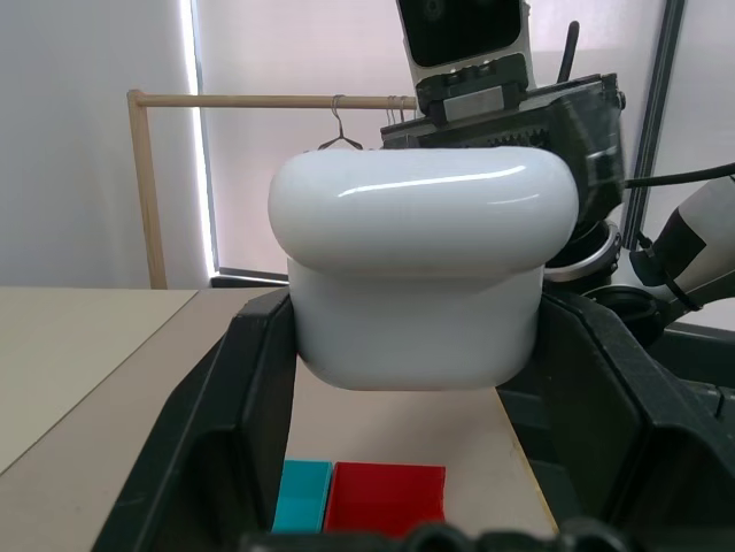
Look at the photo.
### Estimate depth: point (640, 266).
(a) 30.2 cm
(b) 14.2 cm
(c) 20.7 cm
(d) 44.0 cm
(a) 30.2 cm

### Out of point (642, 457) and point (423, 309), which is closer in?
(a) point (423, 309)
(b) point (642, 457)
(b) point (642, 457)

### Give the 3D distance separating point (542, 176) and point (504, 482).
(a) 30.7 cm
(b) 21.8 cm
(a) 30.7 cm

